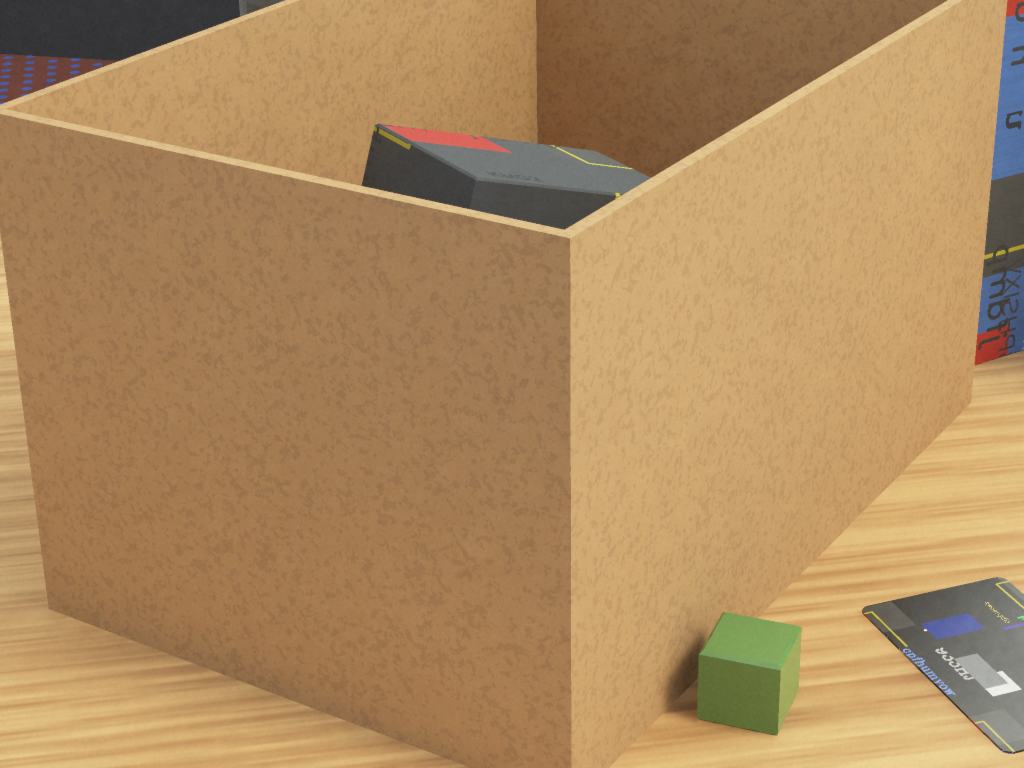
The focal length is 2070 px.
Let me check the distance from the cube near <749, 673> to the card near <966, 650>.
86 millimetres
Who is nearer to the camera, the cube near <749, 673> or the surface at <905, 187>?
The cube near <749, 673>
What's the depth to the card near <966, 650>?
645 millimetres
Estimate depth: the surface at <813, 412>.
667 millimetres
